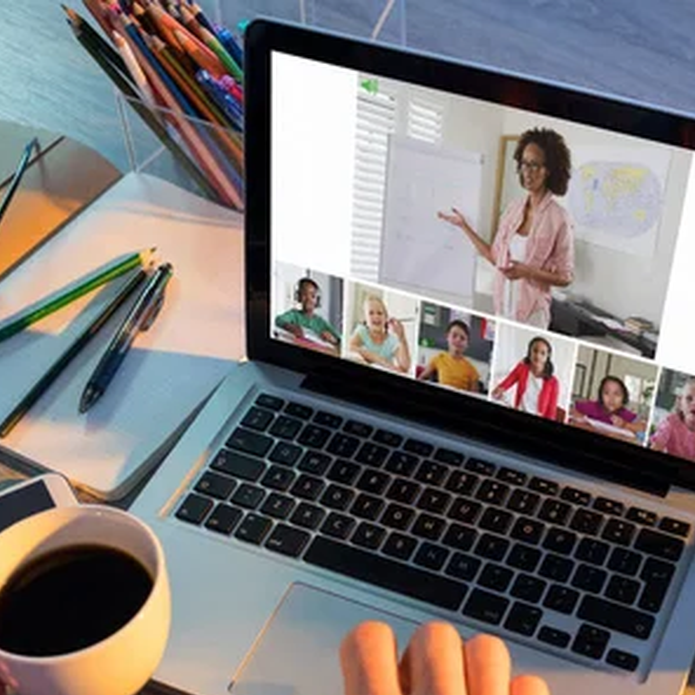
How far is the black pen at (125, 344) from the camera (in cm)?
101.4
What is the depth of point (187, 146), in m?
1.131
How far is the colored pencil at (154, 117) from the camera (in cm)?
111.2
